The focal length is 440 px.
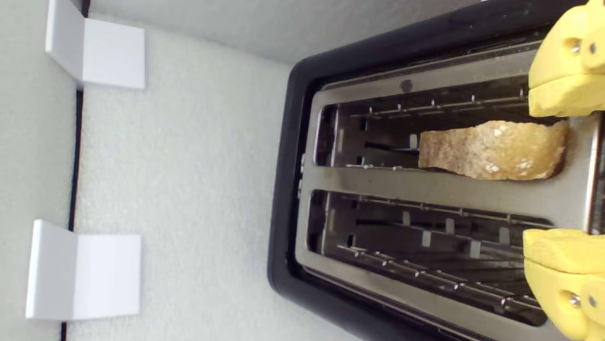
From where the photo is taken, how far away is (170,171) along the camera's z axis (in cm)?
45.7

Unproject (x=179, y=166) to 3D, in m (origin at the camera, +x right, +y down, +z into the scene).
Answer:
(-0.132, -0.004, 0.465)

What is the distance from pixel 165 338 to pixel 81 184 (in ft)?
0.532

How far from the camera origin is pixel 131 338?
1.260ft

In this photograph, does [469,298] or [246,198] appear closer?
[469,298]

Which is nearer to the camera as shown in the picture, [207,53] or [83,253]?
[83,253]

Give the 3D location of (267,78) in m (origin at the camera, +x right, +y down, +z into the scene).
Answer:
(-0.045, -0.120, 0.569)

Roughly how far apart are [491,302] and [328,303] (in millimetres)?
138

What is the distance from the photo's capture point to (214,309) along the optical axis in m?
0.435

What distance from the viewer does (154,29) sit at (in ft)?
1.641

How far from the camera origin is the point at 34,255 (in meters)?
0.323

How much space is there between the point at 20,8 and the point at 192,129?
0.624ft

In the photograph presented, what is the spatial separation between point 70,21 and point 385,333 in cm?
40.9

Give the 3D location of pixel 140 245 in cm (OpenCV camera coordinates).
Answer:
(-15.4, 7.2, 41.4)

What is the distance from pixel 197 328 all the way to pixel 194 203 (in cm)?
12.6

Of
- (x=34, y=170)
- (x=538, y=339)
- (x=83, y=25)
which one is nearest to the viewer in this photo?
(x=538, y=339)

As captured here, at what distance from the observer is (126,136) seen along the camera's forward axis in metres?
0.443

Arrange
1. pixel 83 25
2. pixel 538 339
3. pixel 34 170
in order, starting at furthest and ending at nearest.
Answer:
pixel 83 25, pixel 34 170, pixel 538 339

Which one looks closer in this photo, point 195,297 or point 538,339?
point 538,339

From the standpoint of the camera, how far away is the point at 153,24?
50.0 cm

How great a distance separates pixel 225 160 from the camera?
499 mm

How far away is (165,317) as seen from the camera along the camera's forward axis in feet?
1.334

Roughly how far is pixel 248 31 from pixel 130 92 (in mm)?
158
